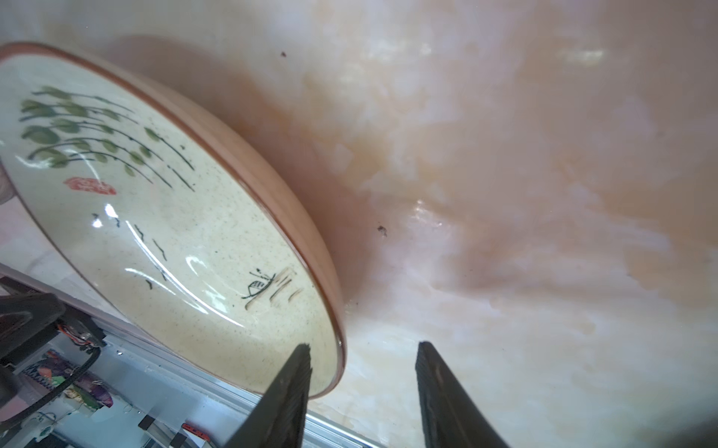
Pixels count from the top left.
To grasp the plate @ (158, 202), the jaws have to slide left.
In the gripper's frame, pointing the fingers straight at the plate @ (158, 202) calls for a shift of 10.4 centimeters to the left and 3.4 centimeters up.
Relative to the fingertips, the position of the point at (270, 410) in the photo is lower.
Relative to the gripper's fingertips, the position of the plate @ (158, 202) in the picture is higher.
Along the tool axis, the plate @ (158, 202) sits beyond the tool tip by 5.8 centimeters.
